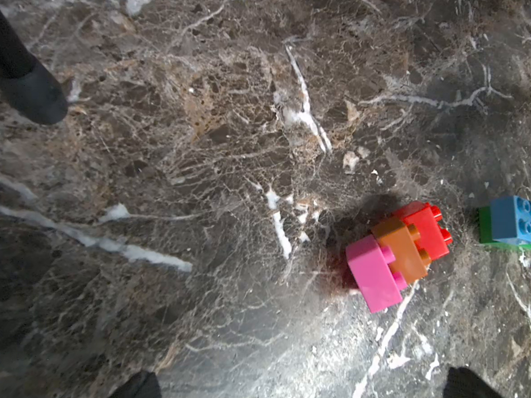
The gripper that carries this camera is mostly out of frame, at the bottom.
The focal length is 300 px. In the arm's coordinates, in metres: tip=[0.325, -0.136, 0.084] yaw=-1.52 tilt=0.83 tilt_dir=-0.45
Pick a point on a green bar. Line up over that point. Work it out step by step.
Green bar: at (487, 228)
Spot straight below the gripper: (234, 344)
Error right in the image ≈ 0.214 m
Error up in the image ≈ 0.073 m
Image right, in the arm's axes = (cos(yaw), sin(yaw)) = (cos(-1.52), sin(-1.52)) = (0.051, -0.999)
Image up, in the arm's axes = (-sin(yaw), cos(yaw)) = (0.999, 0.051)
Move = error right * image right + error up * image up = 0.214 * (0.051, -0.999) + 0.073 * (0.999, 0.051) = (0.084, -0.210) m
Goal = tip + move = (0.325, -0.136) + (0.084, -0.210) = (0.409, -0.346) m
Distance to move = sqrt(0.084^2 + (-0.210)^2) = 0.226 m
Lined up before the move (within 0.02 m)? 0.226 >= 0.02, so no
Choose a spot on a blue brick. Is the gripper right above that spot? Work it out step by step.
Blue brick: at (514, 219)
Spot straight below the gripper: (234, 344)
Error right in the image ≈ 0.208 m
Error up in the image ≈ 0.075 m
Image right, in the arm's axes = (cos(yaw), sin(yaw)) = (cos(-1.52), sin(-1.52)) = (0.051, -0.999)
Image up, in the arm's axes = (-sin(yaw), cos(yaw)) = (0.999, 0.051)
Move = error right * image right + error up * image up = 0.208 * (0.051, -0.999) + 0.075 * (0.999, 0.051) = (0.086, -0.204) m
Goal = tip + move = (0.325, -0.136) + (0.086, -0.204) = (0.411, -0.340) m
Distance to move = sqrt(0.086^2 + (-0.204)^2) = 0.221 m
Lined up (within 0.02 m)? 0.221 >= 0.02, so no
